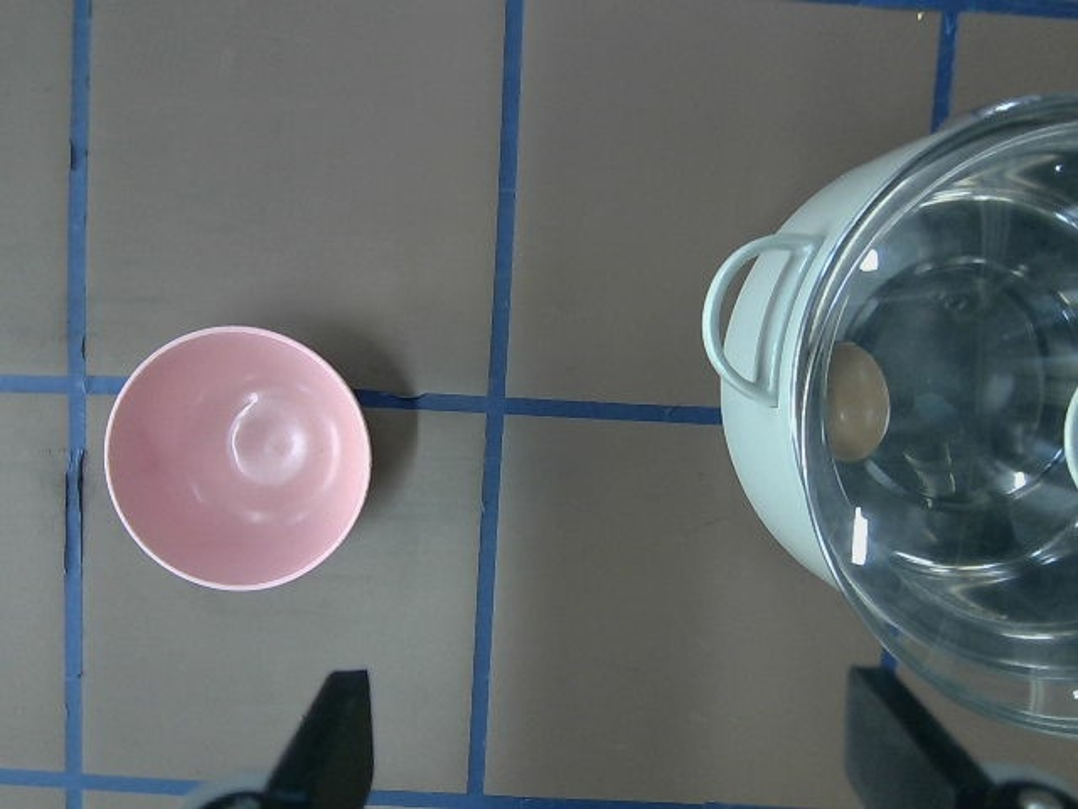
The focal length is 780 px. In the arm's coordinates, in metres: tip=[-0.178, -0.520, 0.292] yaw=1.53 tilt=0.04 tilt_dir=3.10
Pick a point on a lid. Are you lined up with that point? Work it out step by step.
Lid: at (937, 375)
Where the gripper would land: (565, 475)
Gap right in the image ≈ 0.196 m
Gap up in the image ≈ 0.058 m
Image right, in the arm's axes = (cos(yaw), sin(yaw)) = (cos(1.53), sin(1.53)) = (0.041, 0.999)
Image up, in the arm's axes = (-sin(yaw), cos(yaw)) = (-0.999, 0.041)
Move = gap right * image right + gap up * image up = 0.196 * (0.041, 0.999) + 0.058 * (-0.999, 0.041) = (-0.050, 0.198) m
Target = tip + move = (-0.178, -0.520) + (-0.050, 0.198) = (-0.228, -0.322) m
Length of the move = sqrt((-0.050)^2 + 0.198^2) = 0.204 m
Lined up (within 0.02 m)? 0.204 >= 0.02, so no
